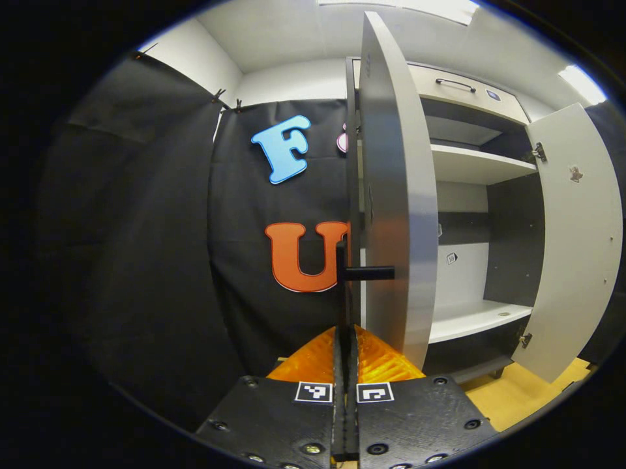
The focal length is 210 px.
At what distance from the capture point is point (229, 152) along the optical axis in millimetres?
783

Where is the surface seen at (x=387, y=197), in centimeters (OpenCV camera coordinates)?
(5.5, -3.2, 14.5)

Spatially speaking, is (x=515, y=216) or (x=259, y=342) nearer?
(x=515, y=216)

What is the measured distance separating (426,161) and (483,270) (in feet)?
2.054

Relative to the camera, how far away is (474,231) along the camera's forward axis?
19.22 inches

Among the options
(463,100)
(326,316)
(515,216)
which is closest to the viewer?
(463,100)

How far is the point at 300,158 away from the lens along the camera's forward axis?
0.773m

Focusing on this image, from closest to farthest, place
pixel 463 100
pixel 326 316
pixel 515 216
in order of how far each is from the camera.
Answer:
pixel 463 100 → pixel 515 216 → pixel 326 316

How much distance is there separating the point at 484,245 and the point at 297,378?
67.8 centimetres

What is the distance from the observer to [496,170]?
0.335 m

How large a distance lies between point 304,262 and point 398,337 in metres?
0.651

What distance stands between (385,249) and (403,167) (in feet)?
0.247

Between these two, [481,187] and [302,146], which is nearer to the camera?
[481,187]

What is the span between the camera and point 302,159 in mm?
771

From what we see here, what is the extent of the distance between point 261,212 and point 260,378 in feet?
2.447

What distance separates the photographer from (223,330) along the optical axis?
0.784 m

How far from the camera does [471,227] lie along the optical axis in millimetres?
490

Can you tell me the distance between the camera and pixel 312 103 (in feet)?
2.566

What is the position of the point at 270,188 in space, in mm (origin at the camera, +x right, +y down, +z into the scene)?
(-166, -198, 775)

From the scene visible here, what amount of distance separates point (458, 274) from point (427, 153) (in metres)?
0.563

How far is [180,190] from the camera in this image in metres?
0.668

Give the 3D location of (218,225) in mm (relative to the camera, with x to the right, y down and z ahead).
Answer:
(-382, -43, 773)

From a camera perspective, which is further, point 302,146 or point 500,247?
point 302,146
